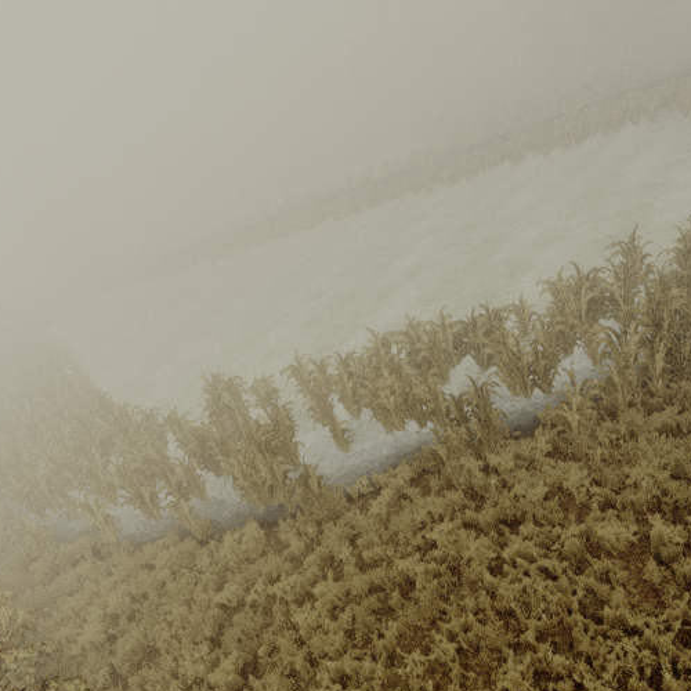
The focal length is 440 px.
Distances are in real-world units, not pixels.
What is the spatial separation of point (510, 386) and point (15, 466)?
16728 mm

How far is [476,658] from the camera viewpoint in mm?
6432

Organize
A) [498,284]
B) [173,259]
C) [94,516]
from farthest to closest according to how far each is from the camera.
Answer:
[173,259] → [498,284] → [94,516]

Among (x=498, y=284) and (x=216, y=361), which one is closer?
(x=498, y=284)

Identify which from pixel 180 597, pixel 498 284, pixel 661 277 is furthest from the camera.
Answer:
pixel 498 284

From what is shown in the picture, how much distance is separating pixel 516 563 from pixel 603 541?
1.33 metres

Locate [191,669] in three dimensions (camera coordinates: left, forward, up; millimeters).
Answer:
(2519, 7028, -5249)

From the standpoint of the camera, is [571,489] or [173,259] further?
[173,259]

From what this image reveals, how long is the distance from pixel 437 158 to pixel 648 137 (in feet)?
47.7

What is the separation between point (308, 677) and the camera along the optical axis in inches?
270

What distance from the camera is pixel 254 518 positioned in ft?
33.3

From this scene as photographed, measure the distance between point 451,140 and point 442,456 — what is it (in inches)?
1342

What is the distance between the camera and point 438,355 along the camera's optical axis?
11.8 metres

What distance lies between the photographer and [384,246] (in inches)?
1021

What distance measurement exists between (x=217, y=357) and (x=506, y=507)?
15.8m

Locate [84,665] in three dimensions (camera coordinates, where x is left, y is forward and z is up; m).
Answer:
(4.76, 7.73, -5.82)

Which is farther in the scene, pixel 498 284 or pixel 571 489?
pixel 498 284

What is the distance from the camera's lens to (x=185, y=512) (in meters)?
10.2

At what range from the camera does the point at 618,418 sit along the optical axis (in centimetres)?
874

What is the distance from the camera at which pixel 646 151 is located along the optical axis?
22.8 m

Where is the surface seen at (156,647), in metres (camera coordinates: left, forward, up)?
(3.58, 8.11, -5.68)
